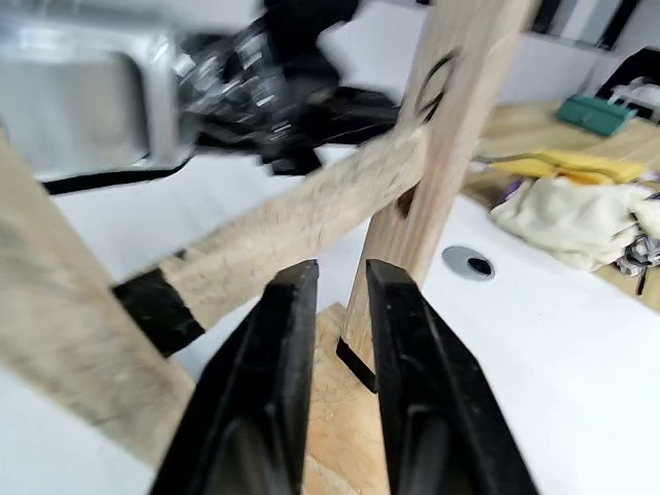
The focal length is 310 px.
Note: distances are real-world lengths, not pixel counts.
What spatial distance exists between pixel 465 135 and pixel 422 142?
0.018 metres

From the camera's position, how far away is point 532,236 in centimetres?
39.4

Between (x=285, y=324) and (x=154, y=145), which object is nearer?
(x=285, y=324)

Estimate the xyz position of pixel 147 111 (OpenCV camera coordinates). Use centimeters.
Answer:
(-7.0, -5.6, 11.8)

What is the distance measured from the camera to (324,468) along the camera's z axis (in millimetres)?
185

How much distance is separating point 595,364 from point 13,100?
40.4 centimetres

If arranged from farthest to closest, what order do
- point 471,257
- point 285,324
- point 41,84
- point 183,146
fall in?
point 471,257
point 183,146
point 41,84
point 285,324

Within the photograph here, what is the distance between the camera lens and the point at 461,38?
121 millimetres

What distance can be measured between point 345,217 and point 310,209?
18mm

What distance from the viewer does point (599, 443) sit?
222 millimetres

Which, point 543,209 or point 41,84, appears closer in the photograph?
point 41,84

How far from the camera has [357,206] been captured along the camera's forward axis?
131mm

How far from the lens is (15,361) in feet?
0.237

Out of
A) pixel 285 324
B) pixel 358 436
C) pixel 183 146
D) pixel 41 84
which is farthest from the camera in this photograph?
pixel 358 436

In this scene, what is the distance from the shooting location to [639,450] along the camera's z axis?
0.222 metres

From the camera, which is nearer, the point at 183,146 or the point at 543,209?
the point at 183,146

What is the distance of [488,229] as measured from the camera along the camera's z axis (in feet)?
1.398

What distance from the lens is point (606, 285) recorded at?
14.71 inches

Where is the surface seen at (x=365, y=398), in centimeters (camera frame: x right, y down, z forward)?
(2.2, 9.7, 21.9)

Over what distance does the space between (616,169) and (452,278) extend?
0.286m

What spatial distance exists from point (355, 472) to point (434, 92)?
20.7 centimetres

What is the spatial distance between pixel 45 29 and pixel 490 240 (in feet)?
1.400

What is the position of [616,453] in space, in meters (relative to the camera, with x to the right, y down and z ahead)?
(0.200, 0.138, 0.218)
